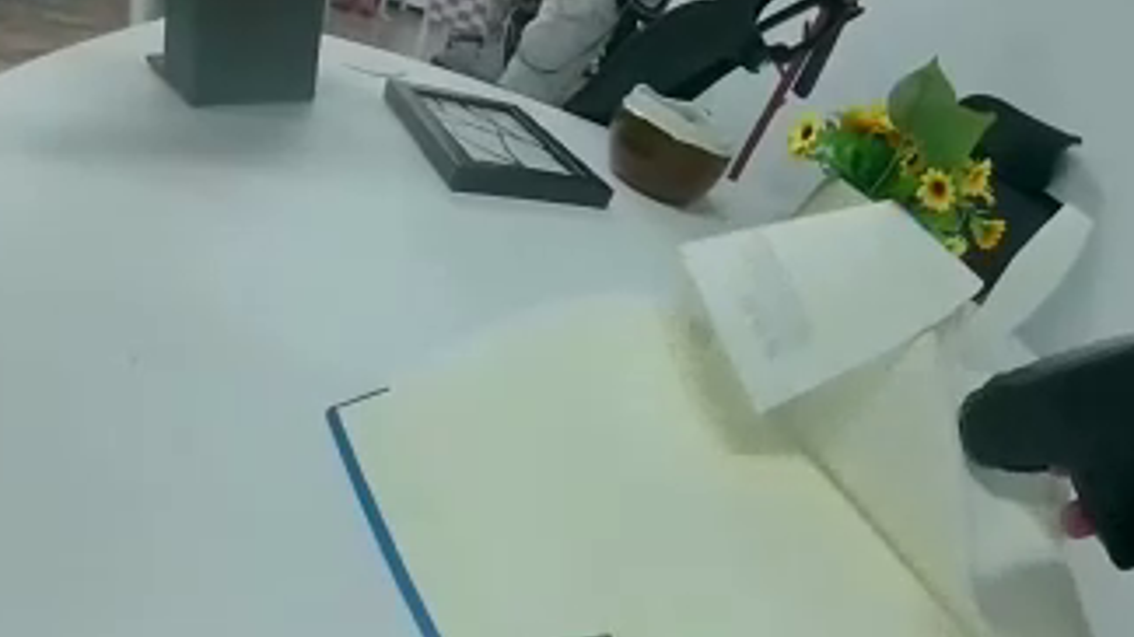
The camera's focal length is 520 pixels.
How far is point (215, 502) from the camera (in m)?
0.100
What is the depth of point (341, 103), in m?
0.303
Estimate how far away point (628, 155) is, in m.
0.385
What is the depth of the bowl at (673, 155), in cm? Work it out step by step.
Physical size ~ 9.3 cm
Edges: (614, 123), (724, 178)
Apparent size = sqrt((724 - 614)**2 + (178 - 123)**2) = 123 px
Distance from the camera = focal length * physical size / apparent size = 520 * 9.3 / 123 = 39.3 cm
